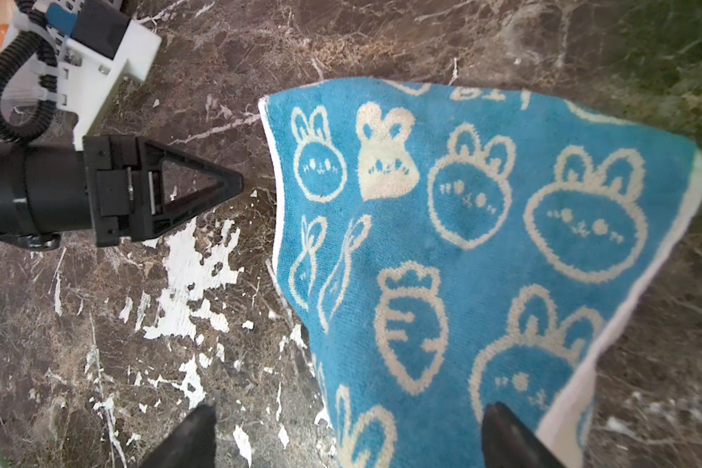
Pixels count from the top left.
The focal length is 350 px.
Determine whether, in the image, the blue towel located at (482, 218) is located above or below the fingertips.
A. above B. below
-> A.
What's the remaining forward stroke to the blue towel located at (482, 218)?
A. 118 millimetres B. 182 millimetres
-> A.
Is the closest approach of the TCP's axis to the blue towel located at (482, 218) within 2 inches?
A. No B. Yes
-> A.
